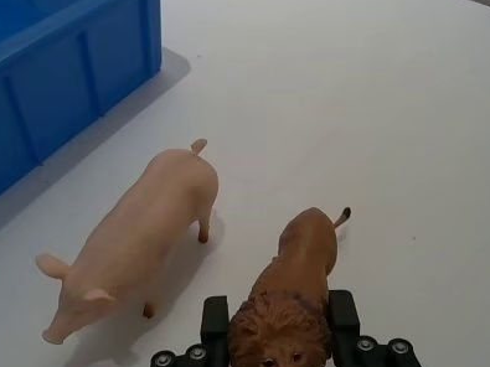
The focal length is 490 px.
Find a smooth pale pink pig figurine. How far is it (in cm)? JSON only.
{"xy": [122, 257], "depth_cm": 17.1}
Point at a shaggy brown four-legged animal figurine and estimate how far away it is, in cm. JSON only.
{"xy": [279, 334], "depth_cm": 15.0}
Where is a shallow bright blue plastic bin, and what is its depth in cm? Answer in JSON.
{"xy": [14, 9], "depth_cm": 34.0}
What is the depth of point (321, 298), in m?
0.163
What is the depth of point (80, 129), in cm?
26.8
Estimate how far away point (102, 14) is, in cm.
23.4
